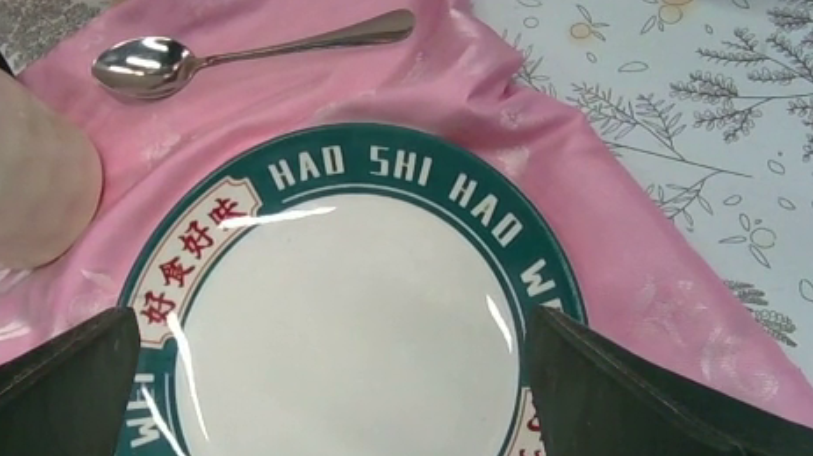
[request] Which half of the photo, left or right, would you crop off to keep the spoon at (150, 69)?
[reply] Right
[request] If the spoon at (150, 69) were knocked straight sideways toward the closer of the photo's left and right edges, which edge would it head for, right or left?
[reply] Left
